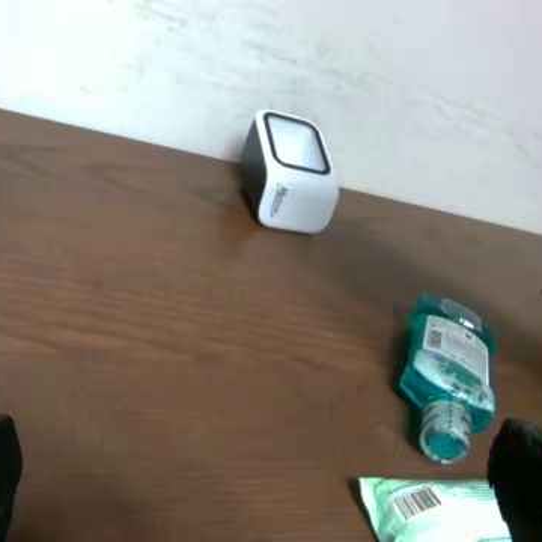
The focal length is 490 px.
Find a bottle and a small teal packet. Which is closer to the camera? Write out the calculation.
Bottle: at (444, 381), depth ≈ 35.1 cm
Small teal packet: at (444, 511), depth ≈ 27.2 cm
Comparison: 27.2 < 35.1
Closer: small teal packet
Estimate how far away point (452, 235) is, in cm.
68.8
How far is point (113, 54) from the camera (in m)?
0.506
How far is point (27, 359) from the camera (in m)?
0.282
